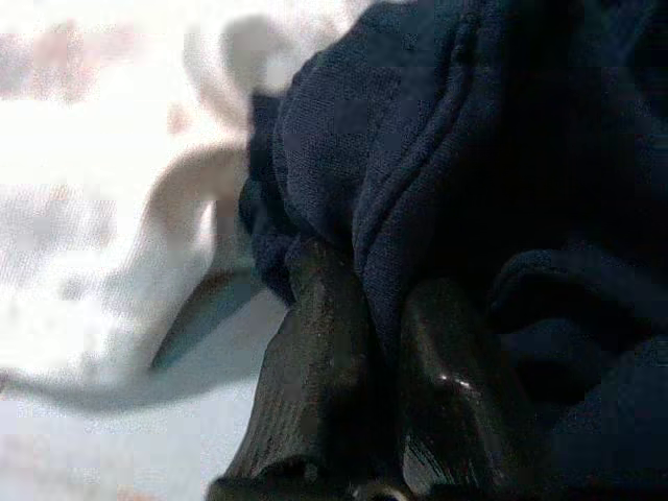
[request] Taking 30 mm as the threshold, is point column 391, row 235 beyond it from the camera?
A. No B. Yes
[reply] B
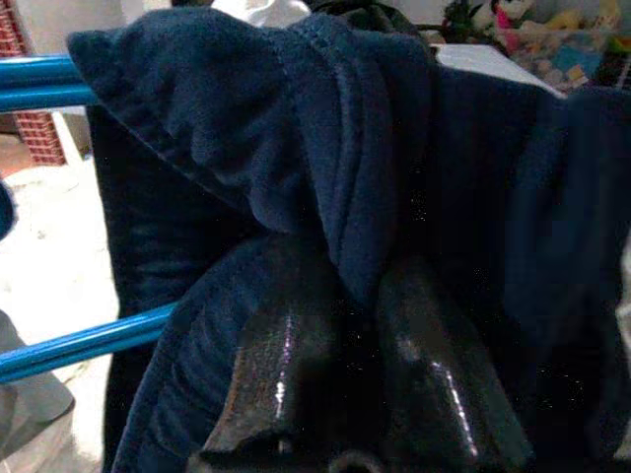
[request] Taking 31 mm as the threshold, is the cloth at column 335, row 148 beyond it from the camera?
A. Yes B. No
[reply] A
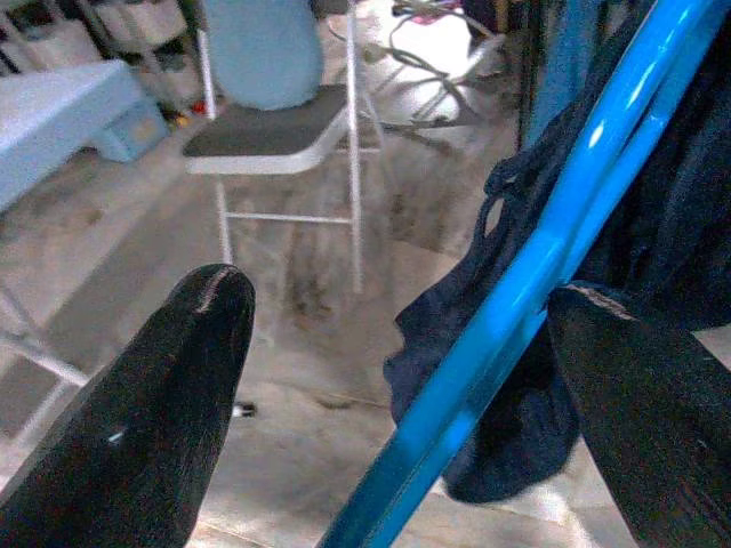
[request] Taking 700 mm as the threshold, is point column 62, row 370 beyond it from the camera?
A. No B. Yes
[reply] B
